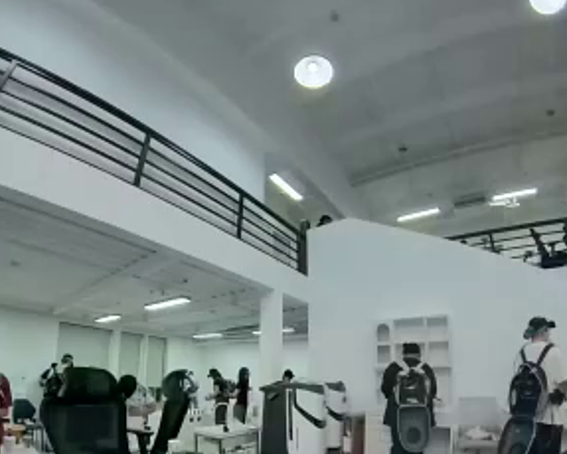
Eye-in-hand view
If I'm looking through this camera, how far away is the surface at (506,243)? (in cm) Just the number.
537

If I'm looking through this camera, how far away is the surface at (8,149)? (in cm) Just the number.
185

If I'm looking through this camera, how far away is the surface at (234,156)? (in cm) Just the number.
474

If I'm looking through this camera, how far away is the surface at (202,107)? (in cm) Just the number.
443

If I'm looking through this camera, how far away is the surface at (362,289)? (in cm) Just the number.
427

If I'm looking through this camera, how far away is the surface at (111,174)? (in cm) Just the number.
257

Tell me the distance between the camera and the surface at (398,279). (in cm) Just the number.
403

